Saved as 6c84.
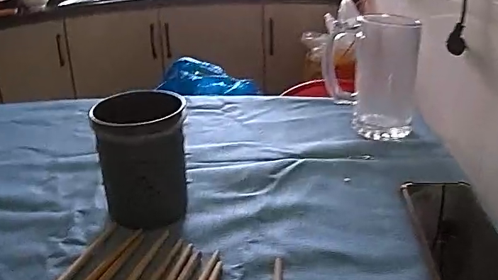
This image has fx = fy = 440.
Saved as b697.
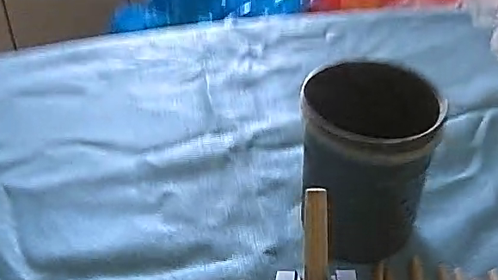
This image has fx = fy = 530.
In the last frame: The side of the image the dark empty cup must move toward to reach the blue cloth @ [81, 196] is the left.
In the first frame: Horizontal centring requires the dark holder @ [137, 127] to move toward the right.
